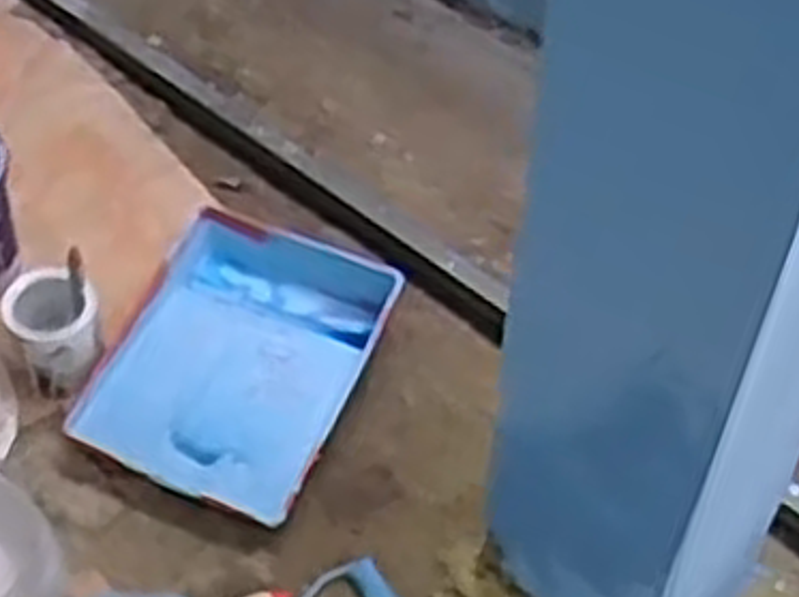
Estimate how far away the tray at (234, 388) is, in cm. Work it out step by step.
Opposite edges: (305, 235), (169, 491)
Physical size ≈ 35.2 cm
Size in pixels = √((305 - 169)² + (491 - 235)²) = 290 px
Focal length ≈ 1450 px
Depth = focal length · physical size / size in pixels = 1450 · 35.2 / 290 = 176.0 cm
